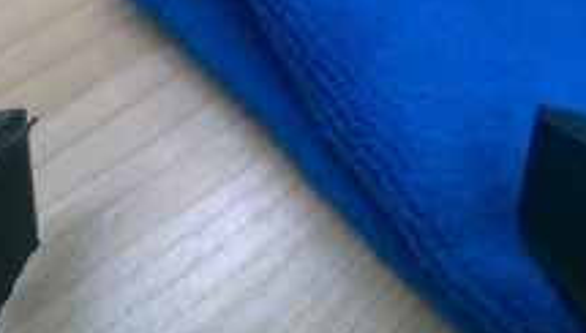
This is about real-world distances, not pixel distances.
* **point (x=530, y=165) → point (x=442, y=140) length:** 2 centimeters.
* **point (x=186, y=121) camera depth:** 12 centimeters.
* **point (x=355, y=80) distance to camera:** 11 centimeters.
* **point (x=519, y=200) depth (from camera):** 10 centimeters.
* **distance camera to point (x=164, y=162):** 12 centimeters.
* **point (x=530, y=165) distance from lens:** 9 centimeters.
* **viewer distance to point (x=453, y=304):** 11 centimeters.
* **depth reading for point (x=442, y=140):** 11 centimeters.
